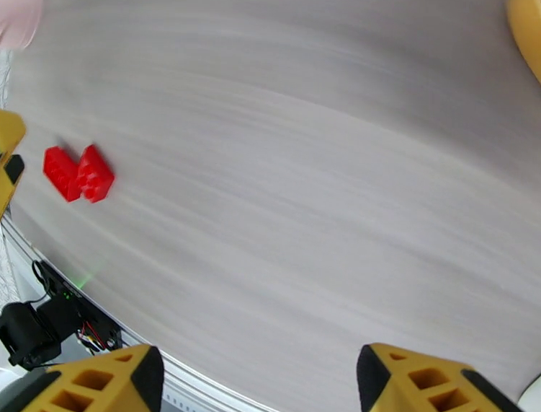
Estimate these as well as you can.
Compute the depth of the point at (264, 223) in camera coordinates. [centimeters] 21.6 cm from the camera.
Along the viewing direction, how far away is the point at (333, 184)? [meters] That's 0.191 m.
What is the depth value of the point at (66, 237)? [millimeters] About 323 mm.
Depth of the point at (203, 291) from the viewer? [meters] Approximately 0.257 m.
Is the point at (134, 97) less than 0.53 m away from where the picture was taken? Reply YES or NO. YES
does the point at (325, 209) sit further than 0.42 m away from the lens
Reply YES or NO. NO
